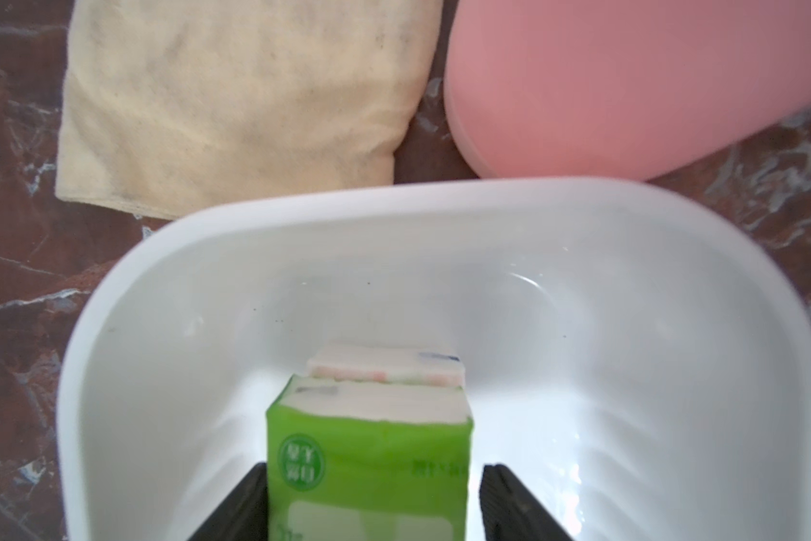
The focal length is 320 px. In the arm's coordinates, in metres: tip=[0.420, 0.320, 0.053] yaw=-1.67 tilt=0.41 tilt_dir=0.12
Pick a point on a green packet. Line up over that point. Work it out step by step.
Green packet: pixel (367, 446)
Going straight down, the gripper lands at: (380, 476)
Offset right in the image ~ -0.001 m
Offset up in the image ~ 0.022 m
Image right, in the arm's axes = (cos(yaw), sin(yaw)) = (cos(-1.67), sin(-1.67)) = (-0.099, -0.995)
Image up, in the arm's axes = (-sin(yaw), cos(yaw)) = (0.995, -0.099)
Move = offset right * image right + offset up * image up = -0.001 * (-0.099, -0.995) + 0.022 * (0.995, -0.099) = (0.022, -0.001) m
New position = tip + move = (0.420, 0.320) + (0.022, -0.001) = (0.442, 0.319) m
Distance to move = sqrt(0.022**2 + (-0.001)**2) = 0.022 m
Lined up to begin with (within 0.02 m)? 0.022 >= 0.02, so no
